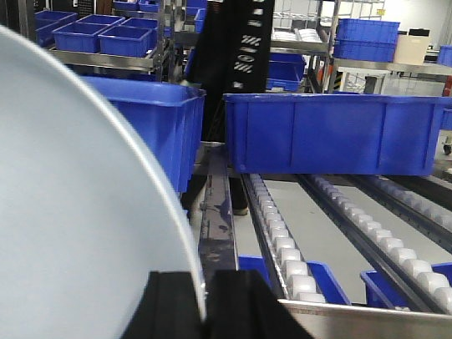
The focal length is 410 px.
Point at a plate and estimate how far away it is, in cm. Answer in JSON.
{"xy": [43, 234], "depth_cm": 16.1}
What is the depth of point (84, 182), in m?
0.148
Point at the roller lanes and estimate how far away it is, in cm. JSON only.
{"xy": [292, 267], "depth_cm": 43.4}
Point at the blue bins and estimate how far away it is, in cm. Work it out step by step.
Location: (334, 130)
Edge pixels: (227, 132), (438, 135)
Size in the image = sqrt((438 - 227)^2 + (135 - 132)^2) = 211 px
Actual size ≈ 44.5 cm
Depth = focal length * actual size / size in the image = 410 * 44.5 / 211 = 86.5 cm
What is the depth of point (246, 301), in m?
0.097
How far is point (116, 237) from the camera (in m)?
0.148
